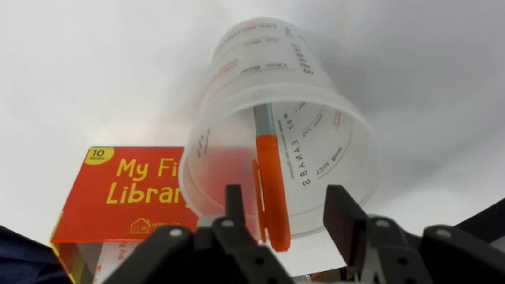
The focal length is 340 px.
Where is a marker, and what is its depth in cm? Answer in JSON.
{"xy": [272, 182], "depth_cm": 18.4}
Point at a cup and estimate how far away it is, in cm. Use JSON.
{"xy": [269, 86], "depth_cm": 14.4}
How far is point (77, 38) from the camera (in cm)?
22.8
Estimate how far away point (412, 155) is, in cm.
30.4
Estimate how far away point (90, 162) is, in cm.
27.7
